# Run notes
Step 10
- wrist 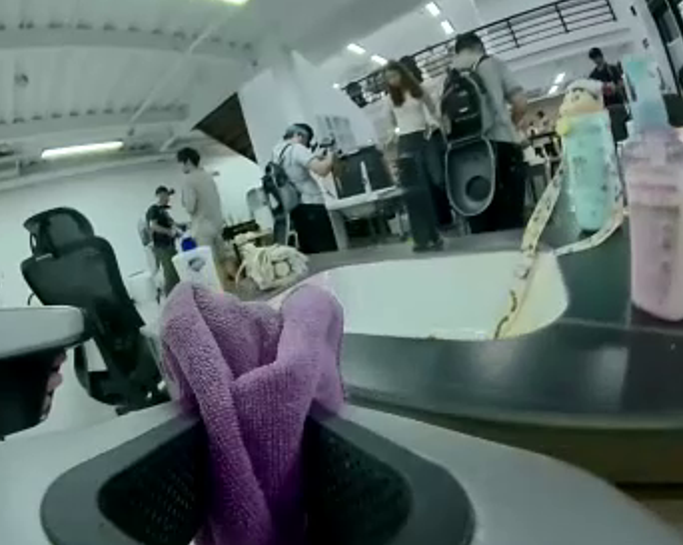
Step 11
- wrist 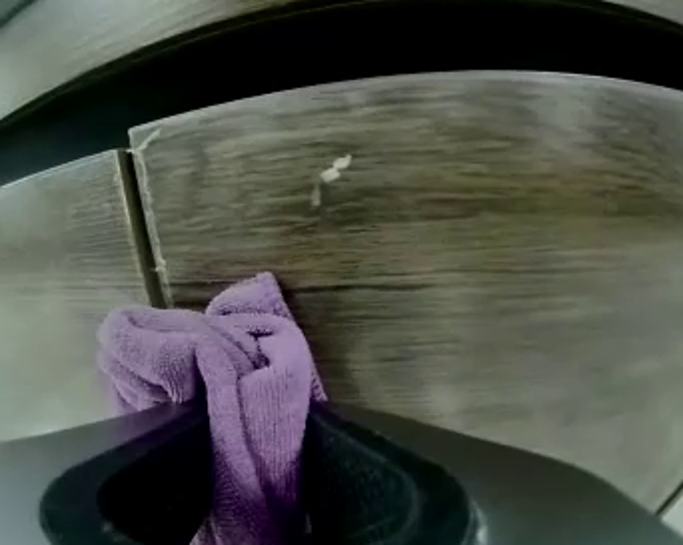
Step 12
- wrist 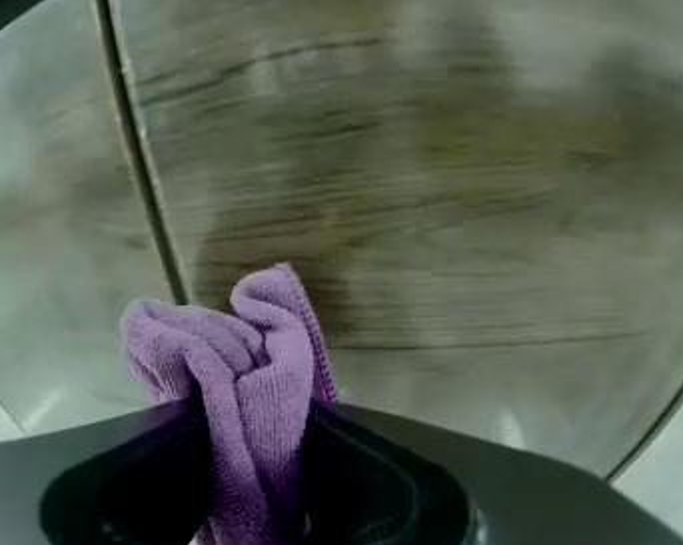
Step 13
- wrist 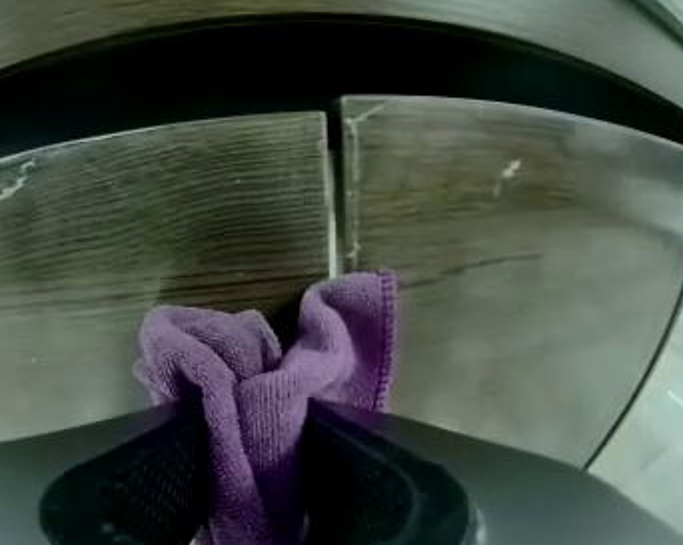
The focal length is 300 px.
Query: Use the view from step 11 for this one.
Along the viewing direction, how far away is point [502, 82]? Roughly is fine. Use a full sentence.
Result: In camera coordinates, point [502, 82] has a depth of 8 cm.
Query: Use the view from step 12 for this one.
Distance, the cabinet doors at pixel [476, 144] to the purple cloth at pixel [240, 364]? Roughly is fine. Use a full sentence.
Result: Between the cabinet doors at pixel [476, 144] and the purple cloth at pixel [240, 364], the distance is 11 cm.
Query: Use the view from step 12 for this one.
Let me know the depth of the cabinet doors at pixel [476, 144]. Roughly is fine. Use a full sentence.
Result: The estimated depth of the cabinet doors at pixel [476, 144] from the camera is 11 cm.
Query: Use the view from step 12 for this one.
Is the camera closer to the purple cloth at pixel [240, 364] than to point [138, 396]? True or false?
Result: True
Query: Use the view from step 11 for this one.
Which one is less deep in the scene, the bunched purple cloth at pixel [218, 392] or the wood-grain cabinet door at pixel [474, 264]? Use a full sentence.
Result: Comparing how far the bunched purple cloth at pixel [218, 392] and the wood-grain cabinet door at pixel [474, 264] are from the camera, the nearer is the bunched purple cloth.
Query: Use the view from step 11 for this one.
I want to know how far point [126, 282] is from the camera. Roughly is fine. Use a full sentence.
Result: Point [126, 282] lies at roughly 11 cm from the camera.
